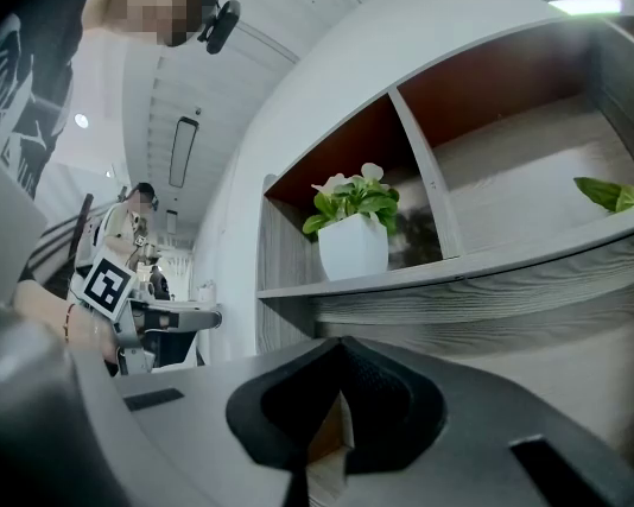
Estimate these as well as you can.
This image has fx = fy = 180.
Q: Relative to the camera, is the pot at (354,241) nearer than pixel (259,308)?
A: yep
